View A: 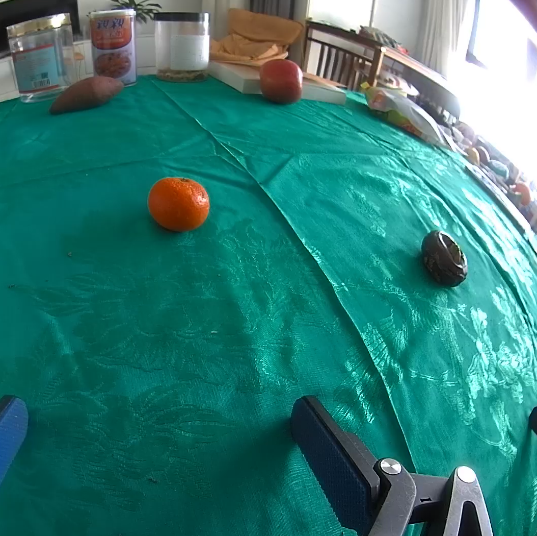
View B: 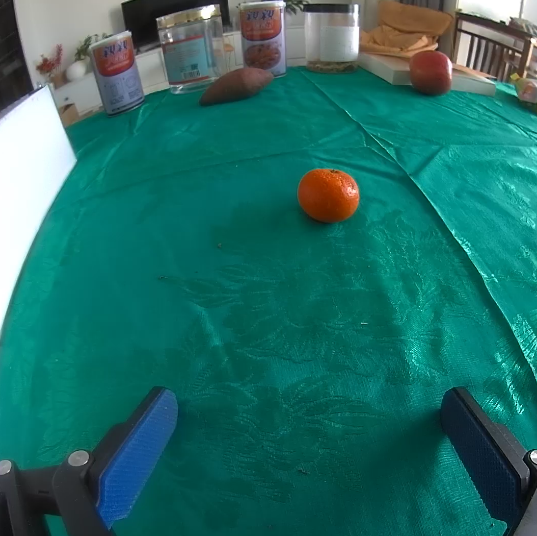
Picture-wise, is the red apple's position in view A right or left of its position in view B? Left
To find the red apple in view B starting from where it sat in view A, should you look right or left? Right
